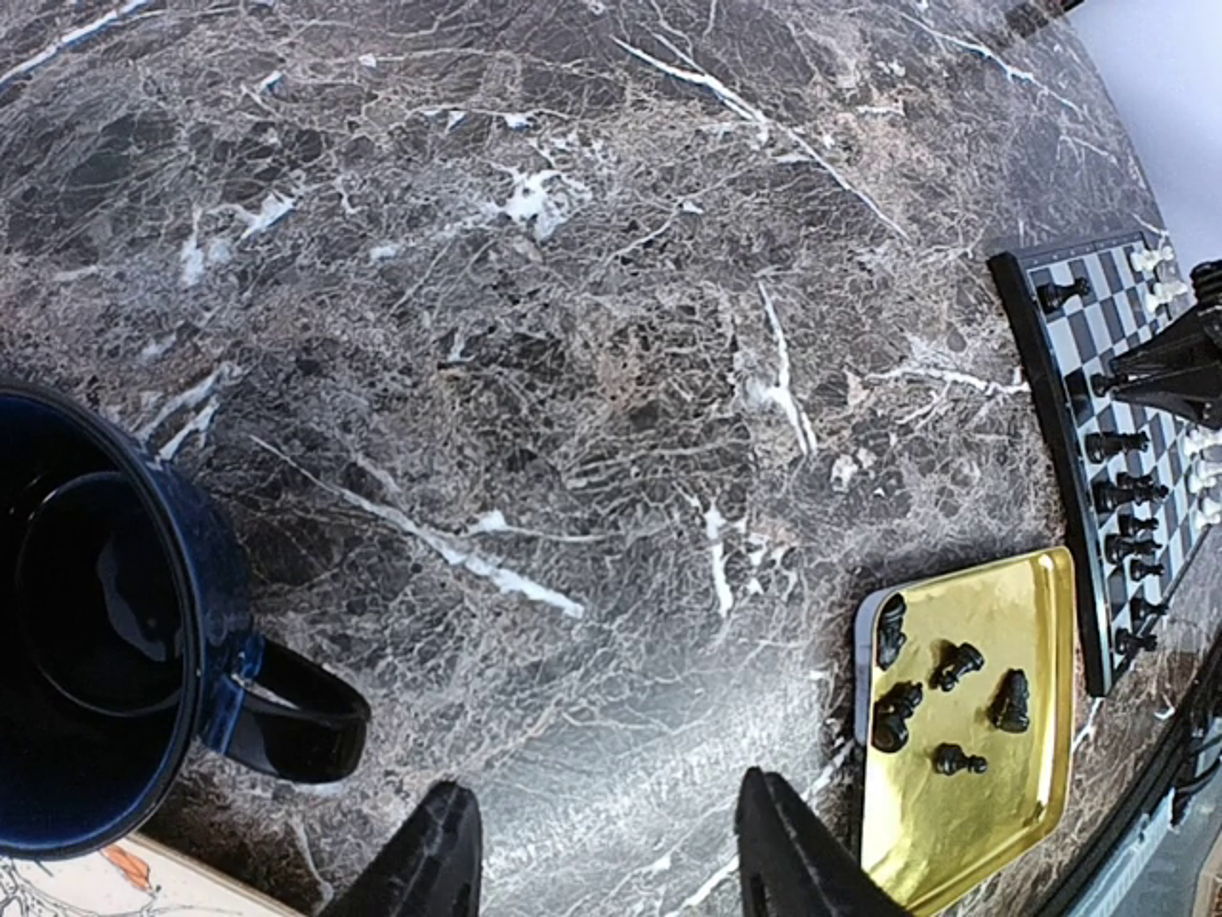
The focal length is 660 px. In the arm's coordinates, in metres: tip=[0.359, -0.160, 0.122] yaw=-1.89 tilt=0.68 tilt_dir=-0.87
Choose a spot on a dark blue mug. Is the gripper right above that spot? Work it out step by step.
Dark blue mug: pixel (134, 654)
Spot straight below the gripper: (470, 686)
Offset right in the picture ≈ -0.104 m
Offset up in the picture ≈ 0.009 m
Picture right, in the arm's axes = (cos(yaw), sin(yaw)) = (cos(-1.89), sin(-1.89)) = (-0.314, -0.949)
Picture up, in the arm's axes = (-sin(yaw), cos(yaw)) = (0.949, -0.314)
Move = offset right · picture right + offset up · picture up = -0.104 · (-0.314, -0.949) + 0.009 · (0.949, -0.314) = (0.041, 0.096) m
New position = tip + move = (0.359, -0.160) + (0.041, 0.096) = (0.400, -0.064) m
Distance to move = √(0.041² + 0.096²) = 0.104 m
Lined up (within 0.02 m)? 0.104 ≥ 0.02, so no
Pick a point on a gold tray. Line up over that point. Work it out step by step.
Gold tray: pixel (940, 831)
Spot straight below the gripper: (470, 686)
Offset right in the picture ≈ 0.224 m
Offset up in the picture ≈ -0.107 m
Picture right, in the arm's axes = (cos(yaw), sin(yaw)) = (cos(-1.89), sin(-1.89)) = (-0.314, -0.949)
Picture up, in the arm's axes = (-sin(yaw), cos(yaw)) = (0.949, -0.314)
Move = offset right · picture right + offset up · picture up = 0.224 · (-0.314, -0.949) + (-0.107) · (0.949, -0.314) = (-0.172, -0.179) m
New position = tip + move = (0.359, -0.160) + (-0.172, -0.179) = (0.187, -0.339) m
Distance to move = √((-0.172)² + (-0.179)²) = 0.248 m
Already lined up (within 0.02 m)? 0.248 ≥ 0.02, so no
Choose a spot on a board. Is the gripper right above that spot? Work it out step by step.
Board: pixel (1066, 344)
Spot straight below the gripper: (470, 686)
Offset right in the picture ≈ 0.333 m
Offset up in the picture ≈ 0.149 m
Picture right, in the arm's axes = (cos(yaw), sin(yaw)) = (cos(-1.89), sin(-1.89)) = (-0.314, -0.949)
Picture up, in the arm's axes = (-sin(yaw), cos(yaw)) = (0.949, -0.314)
Move = offset right · picture right + offset up · picture up = 0.333 · (-0.314, -0.949) + 0.149 · (0.949, -0.314) = (0.037, -0.363) m
New position = tip + move = (0.359, -0.160) + (0.037, -0.363) = (0.396, -0.523) m
Distance to move = √(0.037² + (-0.363)²) = 0.365 m
Lined up (within 0.02 m)? 0.365 ≥ 0.02, so no
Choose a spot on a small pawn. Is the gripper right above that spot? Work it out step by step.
Small pawn: pixel (951, 759)
Spot straight below the gripper: (470, 686)
Offset right in the picture ≈ 0.218 m
Offset up in the picture ≈ -0.064 m
Picture right, in the arm's axes = (cos(yaw), sin(yaw)) = (cos(-1.89), sin(-1.89)) = (-0.314, -0.949)
Picture up, in the arm's axes = (-sin(yaw), cos(yaw)) = (0.949, -0.314)
Move = offset right · picture right + offset up · picture up = 0.218 · (-0.314, -0.949) + (-0.064) · (0.949, -0.314) = (-0.129, -0.187) m
New position = tip + move = (0.359, -0.160) + (-0.129, -0.187) = (0.230, -0.347) m
Distance to move = √((-0.129)² + (-0.187)²) = 0.227 m
Lined up (within 0.02 m)? 0.227 ≥ 0.02, so no
